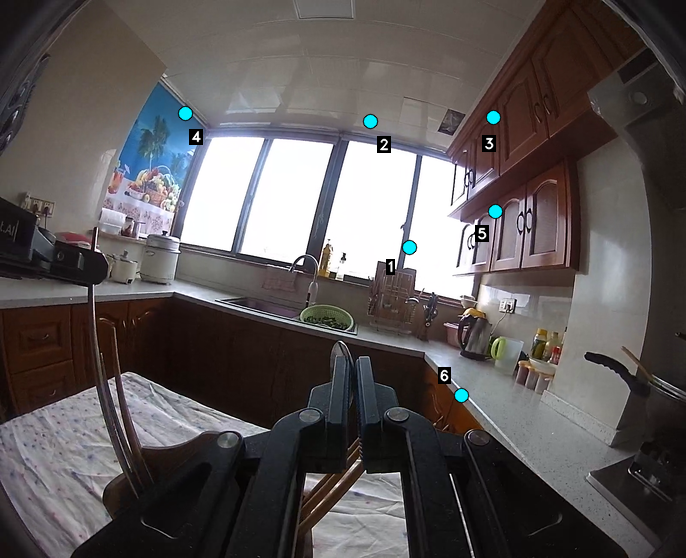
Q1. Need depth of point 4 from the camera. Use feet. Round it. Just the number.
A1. 5

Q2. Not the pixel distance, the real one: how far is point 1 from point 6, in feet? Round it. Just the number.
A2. 5

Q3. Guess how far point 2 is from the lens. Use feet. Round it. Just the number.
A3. 6

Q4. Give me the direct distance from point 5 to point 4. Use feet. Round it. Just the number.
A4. 8

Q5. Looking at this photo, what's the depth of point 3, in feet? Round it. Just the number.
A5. 3

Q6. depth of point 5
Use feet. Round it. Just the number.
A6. 4

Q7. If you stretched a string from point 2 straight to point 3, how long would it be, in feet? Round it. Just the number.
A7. 3

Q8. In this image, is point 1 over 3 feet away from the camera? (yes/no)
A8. yes

